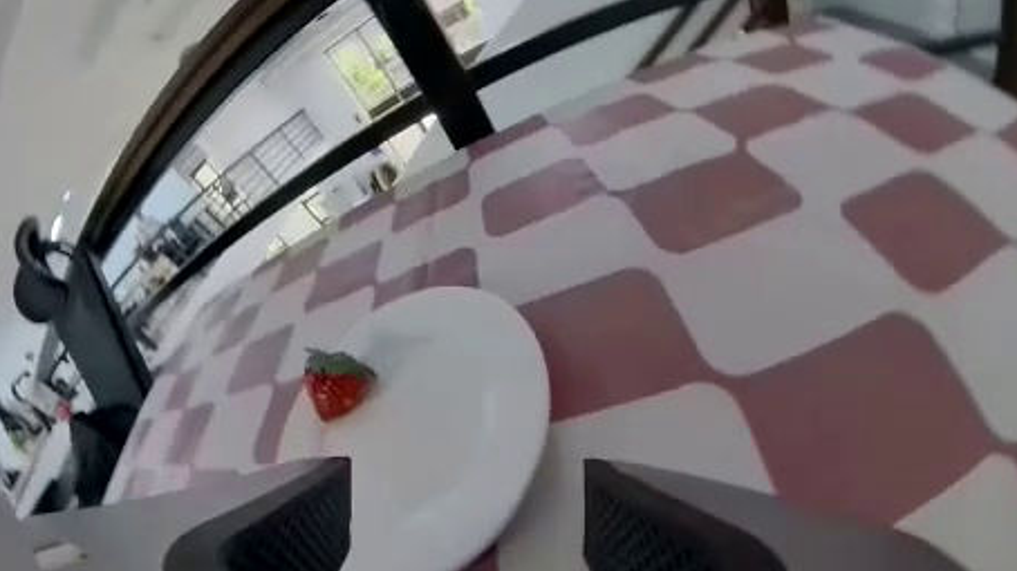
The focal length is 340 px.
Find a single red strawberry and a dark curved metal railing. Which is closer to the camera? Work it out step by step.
Single red strawberry: at (337, 381), depth ≈ 18.1 cm
Dark curved metal railing: at (417, 48), depth ≈ 33.8 cm
Compare the depths: 18.1 < 33.8
Answer: single red strawberry
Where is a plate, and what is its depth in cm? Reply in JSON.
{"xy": [433, 431], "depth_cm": 14.8}
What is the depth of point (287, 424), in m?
0.199
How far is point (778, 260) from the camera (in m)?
0.115
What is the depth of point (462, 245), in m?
0.232
